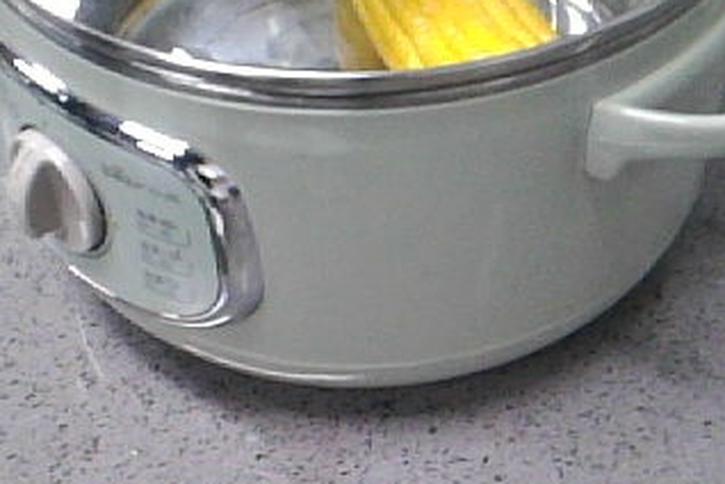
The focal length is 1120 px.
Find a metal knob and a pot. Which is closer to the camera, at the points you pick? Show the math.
Metal knob: at (53, 197), depth ≈ 32.5 cm
Pot: at (302, 211), depth ≈ 29.3 cm
Comparison: 29.3 < 32.5
Closer to the camera: pot
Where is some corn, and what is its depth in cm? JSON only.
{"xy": [434, 5], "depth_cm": 36.4}
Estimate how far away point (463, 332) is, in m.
0.34
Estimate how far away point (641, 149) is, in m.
0.29
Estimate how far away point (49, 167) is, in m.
0.32
